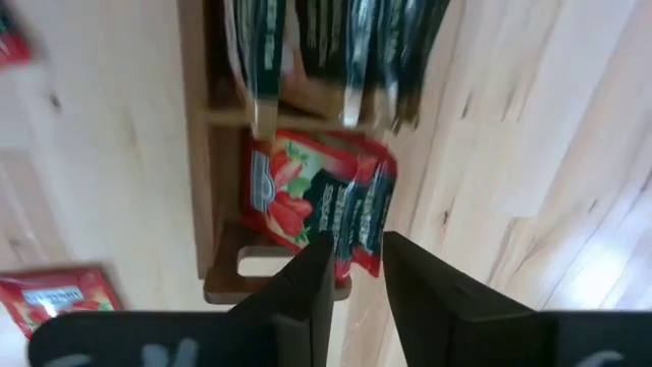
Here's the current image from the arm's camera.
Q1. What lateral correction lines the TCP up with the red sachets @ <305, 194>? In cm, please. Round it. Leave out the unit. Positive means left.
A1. 2

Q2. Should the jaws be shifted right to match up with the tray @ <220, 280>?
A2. No

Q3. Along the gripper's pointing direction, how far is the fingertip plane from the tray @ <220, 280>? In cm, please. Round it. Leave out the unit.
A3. 3

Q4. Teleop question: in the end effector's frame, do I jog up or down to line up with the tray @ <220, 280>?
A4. down

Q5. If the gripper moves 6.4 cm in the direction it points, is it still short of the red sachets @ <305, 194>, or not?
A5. No

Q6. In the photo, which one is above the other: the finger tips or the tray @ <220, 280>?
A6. The finger tips

